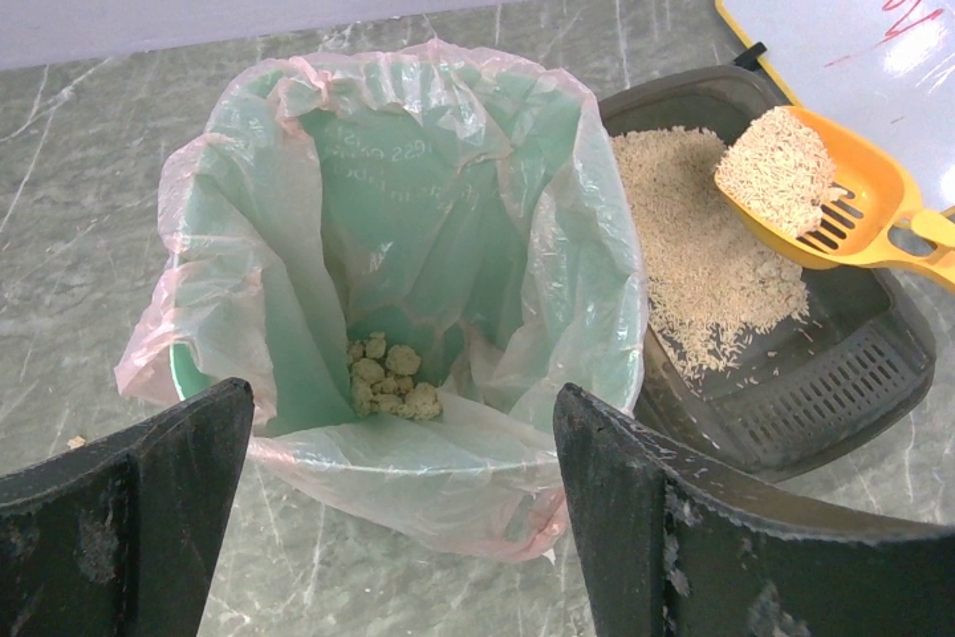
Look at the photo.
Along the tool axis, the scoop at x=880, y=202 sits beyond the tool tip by 218 mm.
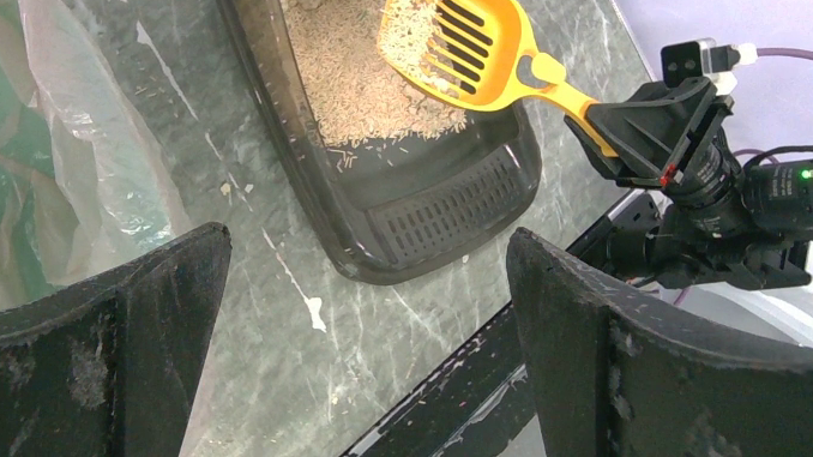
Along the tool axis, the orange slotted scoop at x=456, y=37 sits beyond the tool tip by 240 mm.
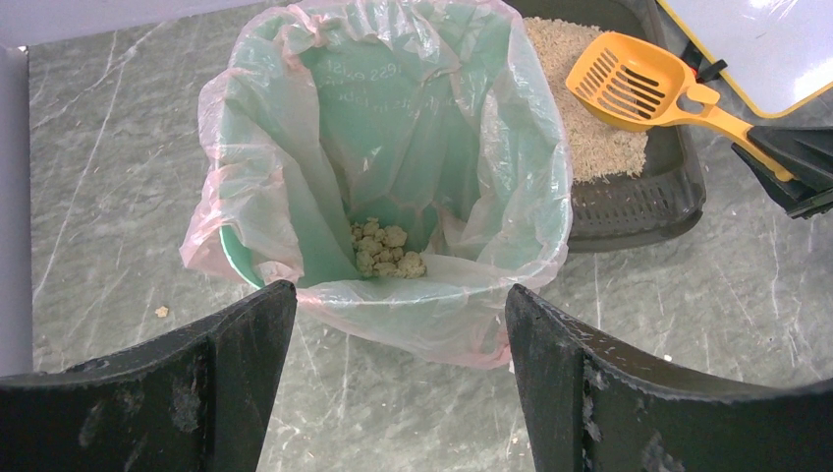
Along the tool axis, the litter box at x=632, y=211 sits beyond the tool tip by 230 mm.
